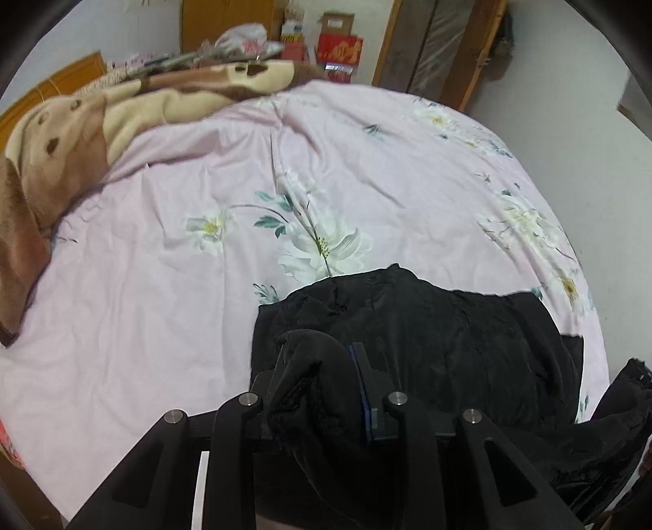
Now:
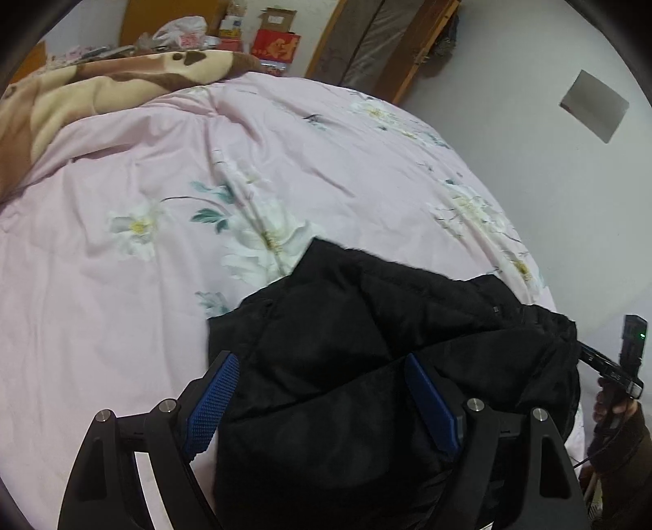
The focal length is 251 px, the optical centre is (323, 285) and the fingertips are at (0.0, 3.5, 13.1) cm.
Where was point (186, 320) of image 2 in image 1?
[242, 305]
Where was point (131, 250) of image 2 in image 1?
[202, 246]
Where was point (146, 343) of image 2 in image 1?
[208, 319]
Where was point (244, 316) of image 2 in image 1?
[284, 304]
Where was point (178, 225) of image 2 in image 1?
[243, 229]
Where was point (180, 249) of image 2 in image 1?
[243, 249]
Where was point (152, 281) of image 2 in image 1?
[219, 273]
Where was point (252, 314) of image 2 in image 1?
[289, 304]
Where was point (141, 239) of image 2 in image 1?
[212, 238]
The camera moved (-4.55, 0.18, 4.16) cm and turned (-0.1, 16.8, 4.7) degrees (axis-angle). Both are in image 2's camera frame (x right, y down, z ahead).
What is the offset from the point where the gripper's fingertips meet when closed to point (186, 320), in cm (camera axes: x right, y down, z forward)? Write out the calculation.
Match in image 1: (242, 305)
Lens distortion: too large to triangulate
Estimated depth ≈ 20.8 cm
Right of the camera ≈ -12.8 cm
Down from the camera ≈ 3.3 cm
From the fingertips = (right, down, depth) - fingertips = (-12.8, 3.3, 20.8) - (0.0, 3.5, 13.1) = (-12.8, -0.2, 7.7) cm
Is that point where the fingertips would close? no
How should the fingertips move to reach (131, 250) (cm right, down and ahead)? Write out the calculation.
Match in image 1: (202, 246)
Lens distortion: too large to triangulate
Estimated depth ≈ 22.1 cm
Right of the camera ≈ -21.9 cm
Down from the camera ≈ -4.0 cm
From the fingertips = (right, down, depth) - fingertips = (-21.9, -4.0, 22.1) - (0.0, 3.5, 13.1) = (-21.9, -7.5, 9.0) cm
Is that point where the fingertips would close? no
